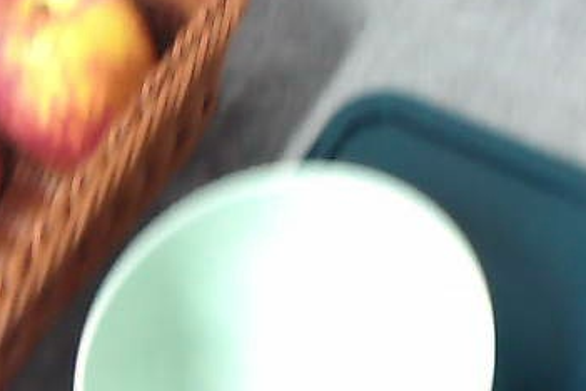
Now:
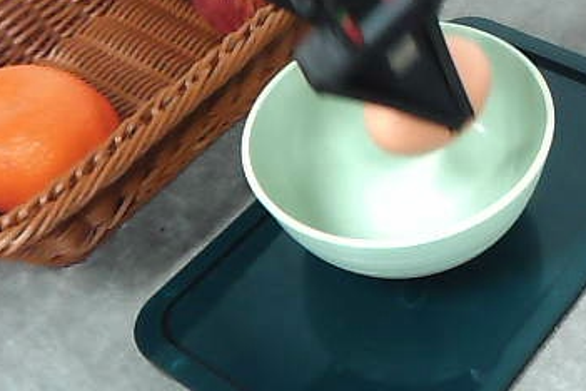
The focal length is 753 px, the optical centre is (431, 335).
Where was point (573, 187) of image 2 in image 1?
[534, 352]
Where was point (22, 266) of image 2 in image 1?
out of view
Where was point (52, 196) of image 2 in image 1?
out of view
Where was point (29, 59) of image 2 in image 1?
out of view
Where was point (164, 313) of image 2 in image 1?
out of view
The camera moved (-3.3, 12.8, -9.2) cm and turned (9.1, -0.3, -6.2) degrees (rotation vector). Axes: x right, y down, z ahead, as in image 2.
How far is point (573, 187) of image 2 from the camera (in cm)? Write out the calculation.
Same point in image 1: (534, 352)
Lens distortion: small
Corrected for the turn = (534, 352) rotated by (-9.1, 0.3, 6.2) degrees = (531, 484)
Disparity in y = 484 - 187 = 297 px
Pixels from centre = 484 - 335 = 149 px
Depth = (focal length · move down - pixels from centre · move ahead) / disparity = (753 · 12.8 - 149 · (-9.2)) / 297 = (9638.4 - (-1370.8)) / 297 = 11009.2 / 297 = 37.1 cm
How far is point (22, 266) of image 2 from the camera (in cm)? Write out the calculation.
Same point in image 1: out of view, so can't triangulate
Estimated depth ≈ 38.4 cm
